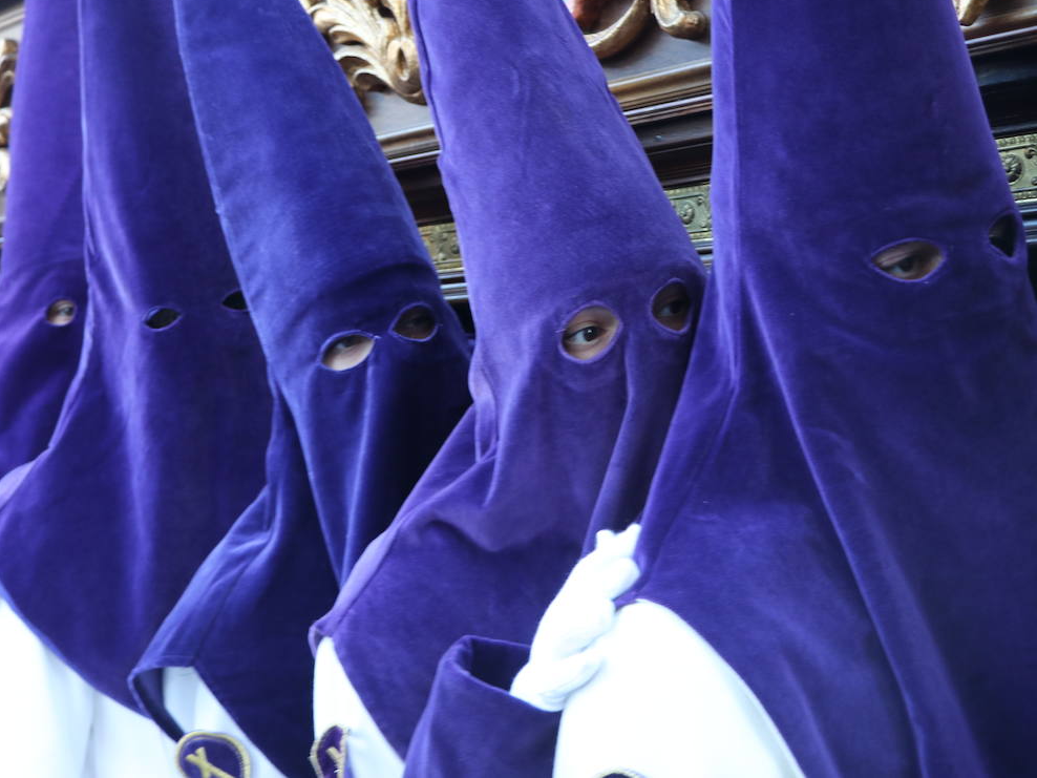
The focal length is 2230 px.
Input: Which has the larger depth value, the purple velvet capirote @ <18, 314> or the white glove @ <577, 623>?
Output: The purple velvet capirote
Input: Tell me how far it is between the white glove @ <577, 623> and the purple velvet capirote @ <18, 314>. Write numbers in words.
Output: One hundred eleven centimetres
